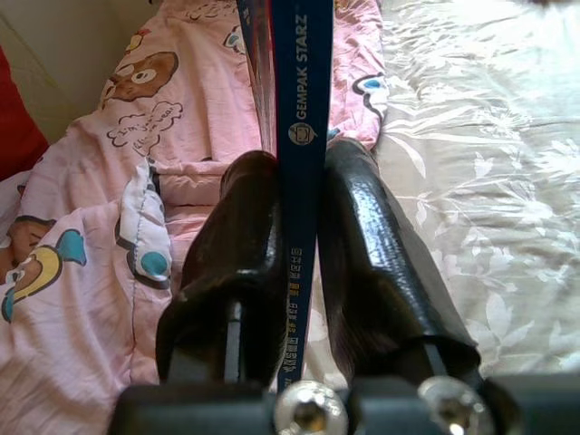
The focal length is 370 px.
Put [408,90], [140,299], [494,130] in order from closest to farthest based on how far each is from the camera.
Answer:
[140,299] < [494,130] < [408,90]

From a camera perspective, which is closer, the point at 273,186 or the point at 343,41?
the point at 273,186

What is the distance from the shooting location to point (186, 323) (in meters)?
0.073

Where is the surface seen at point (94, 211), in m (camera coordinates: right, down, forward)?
(-0.236, -0.004, 0.443)

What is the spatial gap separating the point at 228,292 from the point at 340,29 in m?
0.839

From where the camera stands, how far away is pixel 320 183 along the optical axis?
0.078 m

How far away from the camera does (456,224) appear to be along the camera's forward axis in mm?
454

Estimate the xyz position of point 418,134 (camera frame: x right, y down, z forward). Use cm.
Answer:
(20.9, -12.8, 57.3)

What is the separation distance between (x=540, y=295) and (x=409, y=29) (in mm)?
636

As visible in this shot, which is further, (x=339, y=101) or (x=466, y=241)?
(x=339, y=101)

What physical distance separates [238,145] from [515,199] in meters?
0.405

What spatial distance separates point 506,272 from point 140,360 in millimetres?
412

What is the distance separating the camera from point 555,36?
66.9cm

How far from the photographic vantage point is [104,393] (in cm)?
34.7

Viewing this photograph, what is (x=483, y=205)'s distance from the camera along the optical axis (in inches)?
18.35

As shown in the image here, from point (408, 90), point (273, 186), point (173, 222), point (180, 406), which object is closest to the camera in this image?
point (180, 406)

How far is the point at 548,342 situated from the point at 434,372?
15.03 inches

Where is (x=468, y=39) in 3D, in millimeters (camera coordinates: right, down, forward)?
(367, -355, 721)

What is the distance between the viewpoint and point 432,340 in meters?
0.069

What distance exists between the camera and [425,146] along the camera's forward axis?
1.813ft

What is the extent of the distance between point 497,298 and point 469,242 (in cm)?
7.5

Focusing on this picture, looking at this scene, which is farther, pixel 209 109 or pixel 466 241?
pixel 209 109

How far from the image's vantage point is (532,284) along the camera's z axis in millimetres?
390
